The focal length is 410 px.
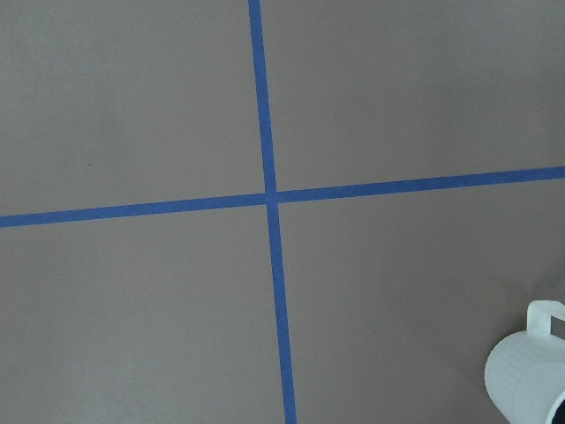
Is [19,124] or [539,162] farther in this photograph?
[19,124]

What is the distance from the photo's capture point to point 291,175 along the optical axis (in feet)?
1.147

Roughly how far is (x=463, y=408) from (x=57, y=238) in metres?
0.379

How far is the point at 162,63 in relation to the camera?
13.94 inches

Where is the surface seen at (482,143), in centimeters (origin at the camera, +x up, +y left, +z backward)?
(5.9, -16.5, -34.0)

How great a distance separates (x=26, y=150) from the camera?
0.363 meters

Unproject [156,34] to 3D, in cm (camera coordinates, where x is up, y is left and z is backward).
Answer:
(15.5, 10.9, -35.4)

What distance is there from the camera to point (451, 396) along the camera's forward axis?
1.132 feet

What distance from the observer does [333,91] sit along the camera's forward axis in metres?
0.346

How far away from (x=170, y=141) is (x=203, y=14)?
112 millimetres

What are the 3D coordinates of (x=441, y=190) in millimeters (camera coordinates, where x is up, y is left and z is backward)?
(20, -132, -342)

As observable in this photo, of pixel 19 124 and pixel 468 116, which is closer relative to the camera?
pixel 468 116

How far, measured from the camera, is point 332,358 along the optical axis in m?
0.351

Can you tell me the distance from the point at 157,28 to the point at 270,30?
3.85 inches

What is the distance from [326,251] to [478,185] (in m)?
0.138

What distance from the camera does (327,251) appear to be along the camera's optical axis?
349 mm

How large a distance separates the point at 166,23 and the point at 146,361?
294 millimetres

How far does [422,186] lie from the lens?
34.3cm

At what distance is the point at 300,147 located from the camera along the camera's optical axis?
1.144 feet
